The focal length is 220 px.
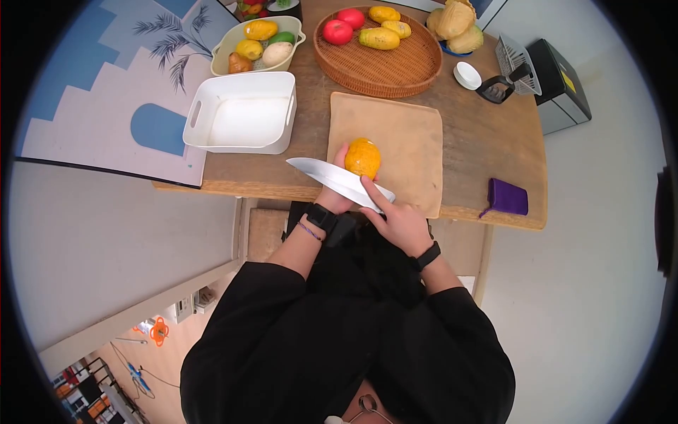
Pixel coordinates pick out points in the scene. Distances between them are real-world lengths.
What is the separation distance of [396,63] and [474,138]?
0.295 meters

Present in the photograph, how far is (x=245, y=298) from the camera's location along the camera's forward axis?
30.6 centimetres

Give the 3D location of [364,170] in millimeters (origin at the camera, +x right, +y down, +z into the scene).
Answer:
(40, -90, 371)

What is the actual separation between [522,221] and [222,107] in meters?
0.916

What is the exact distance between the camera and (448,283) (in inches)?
14.47

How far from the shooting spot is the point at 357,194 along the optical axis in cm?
38.5

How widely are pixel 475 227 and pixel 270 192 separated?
1.399 m

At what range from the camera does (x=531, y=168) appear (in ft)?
1.620

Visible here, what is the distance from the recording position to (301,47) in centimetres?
46.0

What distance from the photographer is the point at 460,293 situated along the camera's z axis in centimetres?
37.0

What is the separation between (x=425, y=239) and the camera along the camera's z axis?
0.378m

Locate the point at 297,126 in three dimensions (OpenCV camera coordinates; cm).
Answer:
(-10.2, -22.4, 46.3)

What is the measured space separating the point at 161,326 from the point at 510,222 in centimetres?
144.3

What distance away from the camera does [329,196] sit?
0.385 m

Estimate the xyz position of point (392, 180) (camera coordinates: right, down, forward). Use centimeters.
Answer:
(10.9, -9.0, 45.1)

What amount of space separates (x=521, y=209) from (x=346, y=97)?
0.563 m

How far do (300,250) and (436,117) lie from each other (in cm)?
43.6

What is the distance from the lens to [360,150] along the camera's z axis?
1.215 feet
